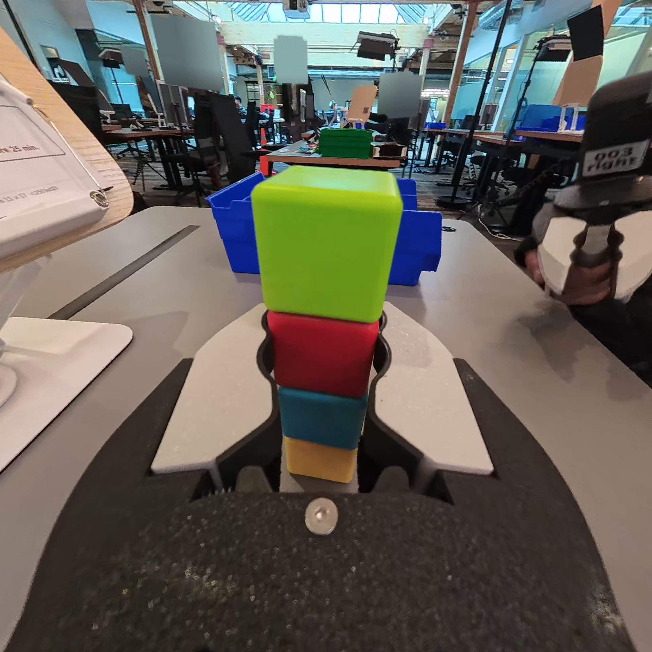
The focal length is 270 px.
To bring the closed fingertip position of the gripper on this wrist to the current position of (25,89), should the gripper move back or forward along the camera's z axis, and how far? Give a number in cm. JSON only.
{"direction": "forward", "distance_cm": 6.0}

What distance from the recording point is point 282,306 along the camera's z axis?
95 mm

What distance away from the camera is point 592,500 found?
0.552ft

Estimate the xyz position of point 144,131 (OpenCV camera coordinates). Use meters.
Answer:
(-1.935, -2.076, 2.916)

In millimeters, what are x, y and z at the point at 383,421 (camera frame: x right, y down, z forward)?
(15, 25, 70)

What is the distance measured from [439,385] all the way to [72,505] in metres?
0.09

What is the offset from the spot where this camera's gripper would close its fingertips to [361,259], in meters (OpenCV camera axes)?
(0.012, -0.010, -0.063)

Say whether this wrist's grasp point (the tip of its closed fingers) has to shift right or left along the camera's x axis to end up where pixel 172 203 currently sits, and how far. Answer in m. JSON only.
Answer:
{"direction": "left", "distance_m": 1.854}

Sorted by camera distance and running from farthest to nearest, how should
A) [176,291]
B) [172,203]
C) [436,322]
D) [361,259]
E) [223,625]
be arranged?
[172,203] > [176,291] > [436,322] > [361,259] > [223,625]

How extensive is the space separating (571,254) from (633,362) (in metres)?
0.17

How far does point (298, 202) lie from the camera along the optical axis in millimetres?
74

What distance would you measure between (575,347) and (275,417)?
1.129ft

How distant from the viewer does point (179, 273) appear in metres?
0.39

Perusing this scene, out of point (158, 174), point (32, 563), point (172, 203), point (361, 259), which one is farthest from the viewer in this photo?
point (158, 174)

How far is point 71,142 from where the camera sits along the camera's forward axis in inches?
8.65

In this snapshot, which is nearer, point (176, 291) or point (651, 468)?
point (651, 468)

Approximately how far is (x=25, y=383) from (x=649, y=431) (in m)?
0.49

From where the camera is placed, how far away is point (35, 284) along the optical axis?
36.1 centimetres

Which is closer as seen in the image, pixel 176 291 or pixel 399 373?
pixel 399 373

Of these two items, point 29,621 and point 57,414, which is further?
point 57,414

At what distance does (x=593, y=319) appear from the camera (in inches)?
12.20

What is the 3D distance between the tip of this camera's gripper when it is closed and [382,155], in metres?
1.74

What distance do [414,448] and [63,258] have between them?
0.57m

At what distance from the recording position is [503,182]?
3513 mm

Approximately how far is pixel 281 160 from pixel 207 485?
1.79 m

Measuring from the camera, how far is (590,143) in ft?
0.80

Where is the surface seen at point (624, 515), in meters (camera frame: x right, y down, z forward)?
(0.177, 0.112, 0.162)
